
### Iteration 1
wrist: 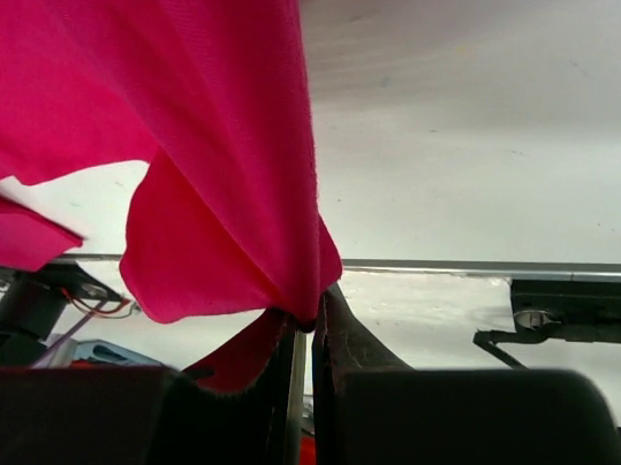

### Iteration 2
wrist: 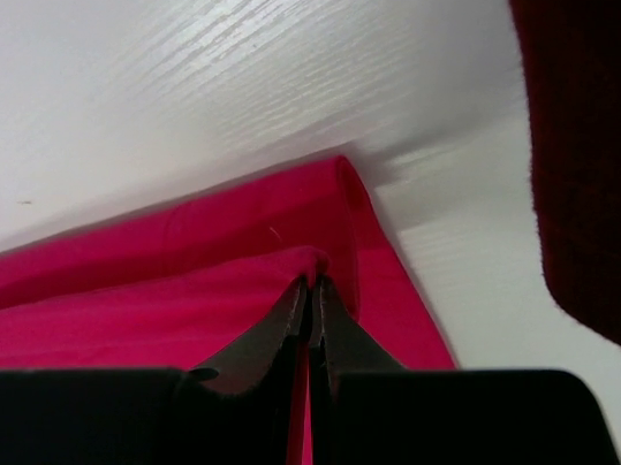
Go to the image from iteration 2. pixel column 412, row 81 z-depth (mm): 144
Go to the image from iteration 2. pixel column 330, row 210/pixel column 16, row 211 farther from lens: pixel column 16, row 211
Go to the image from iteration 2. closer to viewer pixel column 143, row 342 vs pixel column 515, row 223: pixel column 515, row 223
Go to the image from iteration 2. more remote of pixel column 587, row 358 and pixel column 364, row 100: pixel column 587, row 358
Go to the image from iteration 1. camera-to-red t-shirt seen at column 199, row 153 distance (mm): 140
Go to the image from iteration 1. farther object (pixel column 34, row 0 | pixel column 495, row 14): pixel column 34, row 0
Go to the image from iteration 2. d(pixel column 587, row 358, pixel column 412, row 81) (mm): 150
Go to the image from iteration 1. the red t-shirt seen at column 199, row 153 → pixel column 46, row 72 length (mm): 138
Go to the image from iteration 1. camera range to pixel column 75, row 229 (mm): 395
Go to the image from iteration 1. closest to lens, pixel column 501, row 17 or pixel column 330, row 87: pixel column 501, row 17
